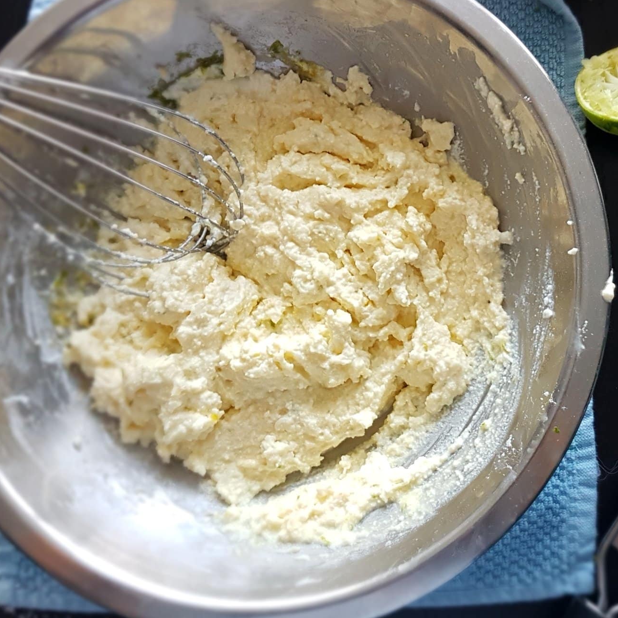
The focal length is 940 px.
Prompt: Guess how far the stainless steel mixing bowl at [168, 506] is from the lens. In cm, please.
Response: 40 cm

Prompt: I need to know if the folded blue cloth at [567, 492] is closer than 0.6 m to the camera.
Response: Yes

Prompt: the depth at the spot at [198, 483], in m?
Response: 0.41 m

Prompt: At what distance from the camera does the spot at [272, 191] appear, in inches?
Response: 15 in

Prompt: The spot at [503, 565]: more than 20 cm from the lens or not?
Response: Yes

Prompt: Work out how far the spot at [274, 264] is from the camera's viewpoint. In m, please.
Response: 0.40 m

